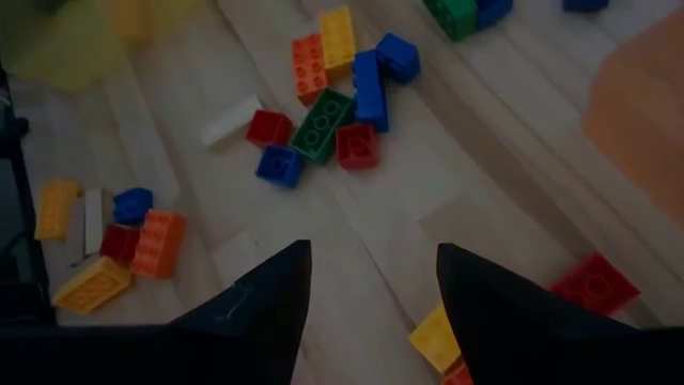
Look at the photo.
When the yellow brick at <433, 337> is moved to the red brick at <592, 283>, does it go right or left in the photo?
Right
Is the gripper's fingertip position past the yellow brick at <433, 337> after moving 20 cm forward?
Yep
